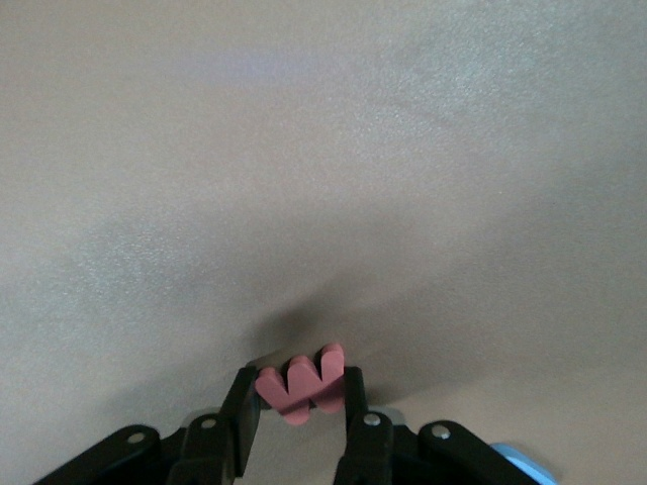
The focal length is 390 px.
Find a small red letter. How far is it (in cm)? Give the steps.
Location: (302, 390)
Edge pixels: (266, 402), (343, 374)
Size in the image = sqrt((343 - 266)**2 + (402 - 374)**2) = 82 px
True size ~ 3.2 cm
Depth = focal length * true size / size in the image = 390 * 3.2 / 82 = 15.2 cm
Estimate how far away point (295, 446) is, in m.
0.163
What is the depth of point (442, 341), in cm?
15.3
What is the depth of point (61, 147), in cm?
14.7
